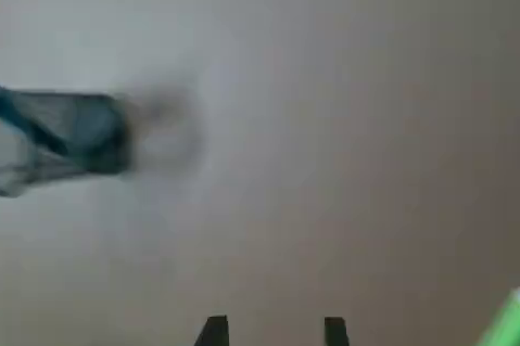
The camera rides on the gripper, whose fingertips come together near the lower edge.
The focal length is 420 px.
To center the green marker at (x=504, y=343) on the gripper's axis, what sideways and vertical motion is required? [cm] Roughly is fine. right: 15 cm, down: 7 cm
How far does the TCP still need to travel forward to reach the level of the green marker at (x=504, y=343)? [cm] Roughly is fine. roughly 13 cm
